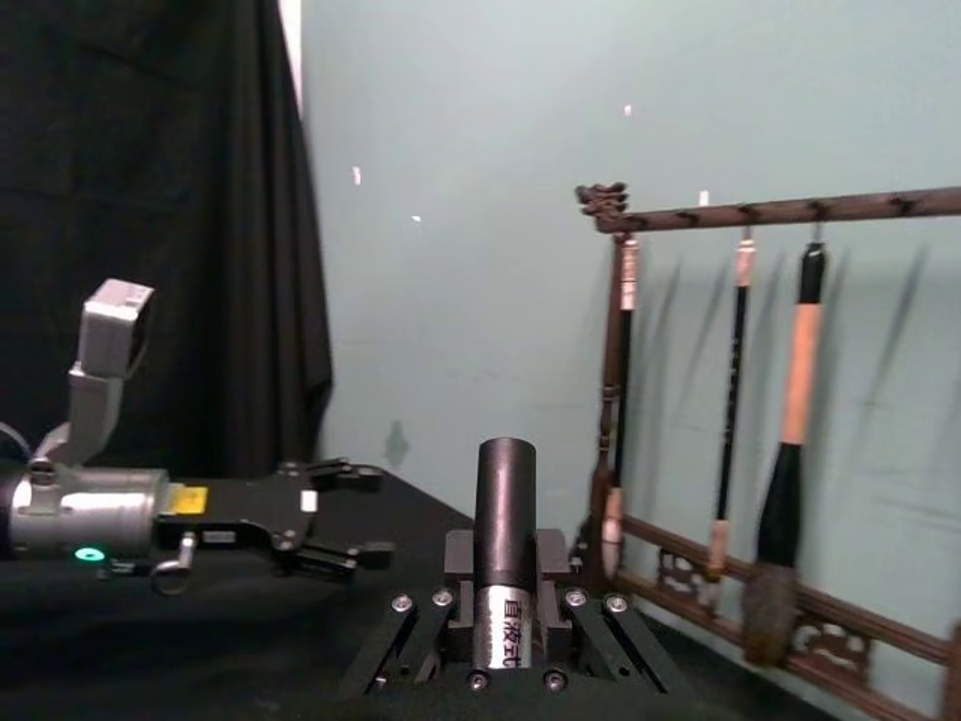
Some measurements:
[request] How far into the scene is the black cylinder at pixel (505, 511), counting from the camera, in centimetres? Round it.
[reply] Relative to the camera, the black cylinder at pixel (505, 511) sits at a depth of 16 cm.
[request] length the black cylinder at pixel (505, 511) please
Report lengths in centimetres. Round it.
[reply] The length of the black cylinder at pixel (505, 511) is about 4 cm.
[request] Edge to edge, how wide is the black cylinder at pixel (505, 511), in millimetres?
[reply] The estimated width of the black cylinder at pixel (505, 511) is 16 mm.
